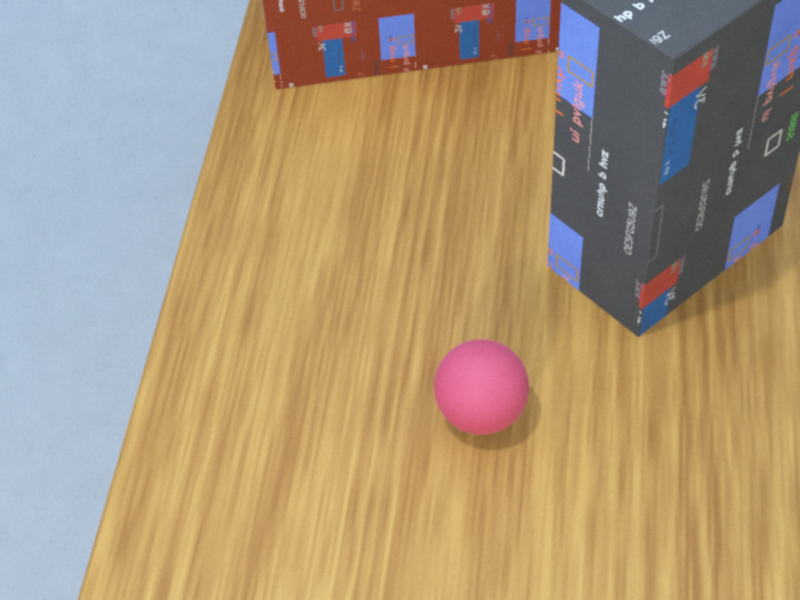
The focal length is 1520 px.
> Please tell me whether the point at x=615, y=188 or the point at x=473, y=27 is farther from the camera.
point at x=473, y=27
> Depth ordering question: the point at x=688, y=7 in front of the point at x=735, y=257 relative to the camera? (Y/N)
Y
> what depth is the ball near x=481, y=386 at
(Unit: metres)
0.614
